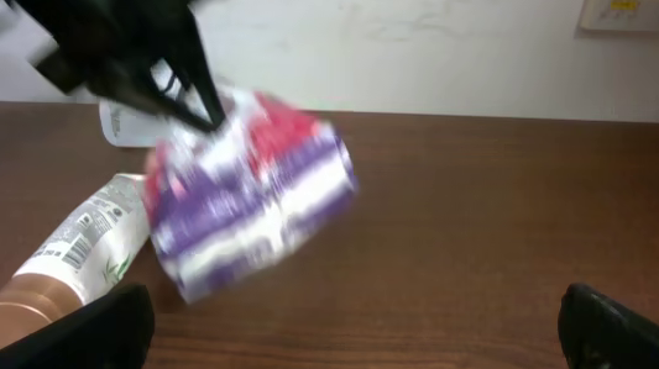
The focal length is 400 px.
(1) Estimate the distance from the camera to the tube. No need to be exact.
Solution: The estimated depth of the tube from the camera is 27 centimeters.
(2) Say whether the tube is left of the gripper.
Solution: Yes.
